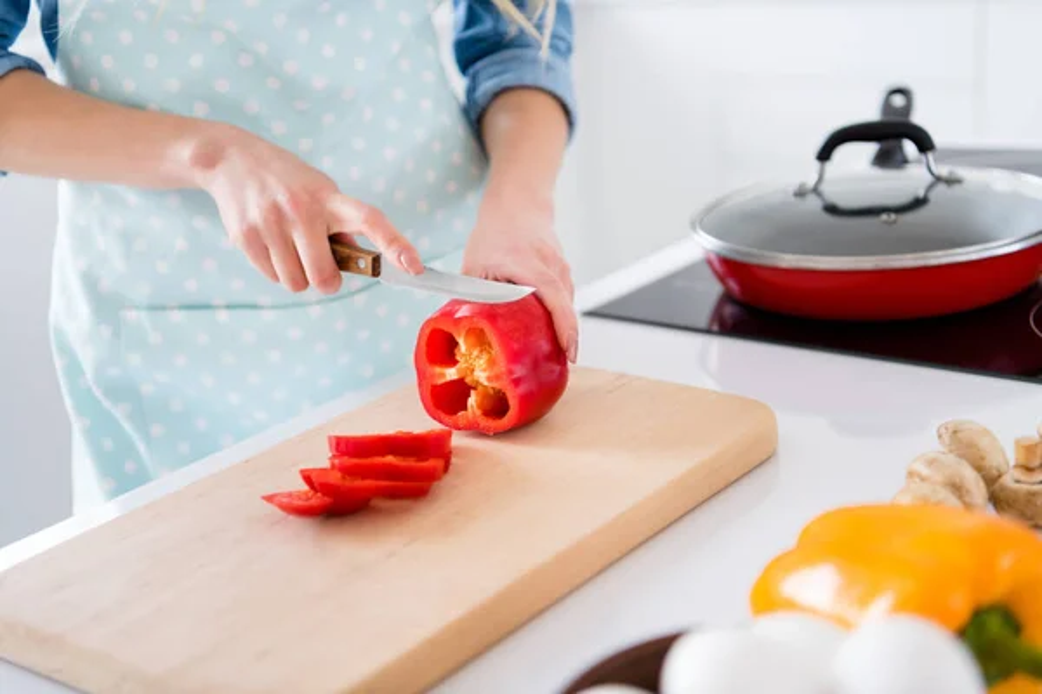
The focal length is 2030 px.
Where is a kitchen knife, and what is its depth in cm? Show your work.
Position in the image: (426, 280)
Endpoints: (334, 257), (527, 295)
Apparent span = √((527 - 334)² + (295 - 257)²) = 197 px
Actual span ≈ 13.0 cm
Depth = focal length × actual span / apparent span = 2030 × 13.0 / 197 = 134.0 cm
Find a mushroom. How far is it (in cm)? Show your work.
Position in the image: (950, 477)
Endpoints: (912, 460), (987, 497)
Apparent span = √((987 - 912)² + (497 - 460)²) = 84 px
Actual span ≈ 4.7 cm
Depth = focal length × actual span / apparent span = 2030 × 4.7 / 84 = 113.6 cm
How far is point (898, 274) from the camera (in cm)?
147.9
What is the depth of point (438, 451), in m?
1.308
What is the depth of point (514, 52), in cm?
171.3
